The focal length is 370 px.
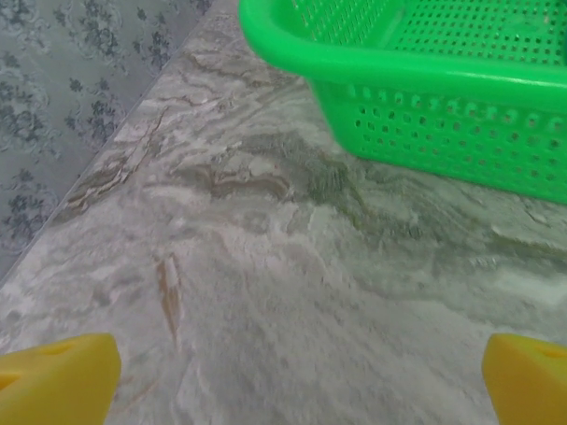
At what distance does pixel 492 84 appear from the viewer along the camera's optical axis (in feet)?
0.371

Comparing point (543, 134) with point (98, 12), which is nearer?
point (543, 134)

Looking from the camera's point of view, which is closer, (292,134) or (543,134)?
(543,134)

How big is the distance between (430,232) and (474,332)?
0.178ft

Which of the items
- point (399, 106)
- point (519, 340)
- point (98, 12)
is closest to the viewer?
point (519, 340)

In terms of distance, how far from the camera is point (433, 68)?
0.120 m

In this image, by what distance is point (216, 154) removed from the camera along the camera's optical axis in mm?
260

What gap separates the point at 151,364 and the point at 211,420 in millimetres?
43

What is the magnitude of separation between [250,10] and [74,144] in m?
0.254

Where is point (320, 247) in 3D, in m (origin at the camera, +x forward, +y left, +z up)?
(0.201, -0.021, -0.019)

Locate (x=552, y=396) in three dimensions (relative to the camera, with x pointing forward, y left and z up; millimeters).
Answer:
(68, -52, -35)

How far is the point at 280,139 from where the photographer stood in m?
0.254

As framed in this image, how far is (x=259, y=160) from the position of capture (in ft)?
0.812

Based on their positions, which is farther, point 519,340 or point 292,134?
point 292,134

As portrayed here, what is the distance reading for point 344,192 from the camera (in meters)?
0.218

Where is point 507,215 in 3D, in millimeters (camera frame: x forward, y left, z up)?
(188, -118, -1)

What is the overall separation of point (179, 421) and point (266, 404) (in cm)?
4.1

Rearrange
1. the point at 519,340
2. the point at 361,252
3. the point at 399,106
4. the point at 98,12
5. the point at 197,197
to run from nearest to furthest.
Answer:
the point at 519,340 < the point at 399,106 < the point at 361,252 < the point at 197,197 < the point at 98,12

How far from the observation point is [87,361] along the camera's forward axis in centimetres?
8.3

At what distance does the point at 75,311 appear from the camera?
21.1 cm

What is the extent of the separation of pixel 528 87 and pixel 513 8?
0.737 ft

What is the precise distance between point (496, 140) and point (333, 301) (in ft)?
0.343

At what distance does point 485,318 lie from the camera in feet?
0.534
